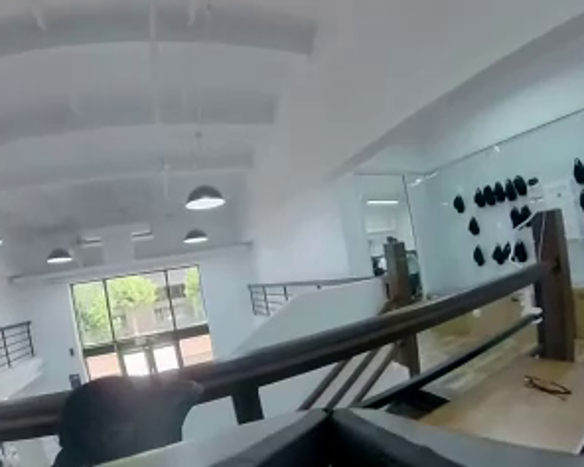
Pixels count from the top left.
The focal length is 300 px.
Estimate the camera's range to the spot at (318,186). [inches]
Around 151.2 inches.
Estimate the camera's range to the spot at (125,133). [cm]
Around 408.2 centimeters.
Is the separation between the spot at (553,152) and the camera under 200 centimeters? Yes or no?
No.
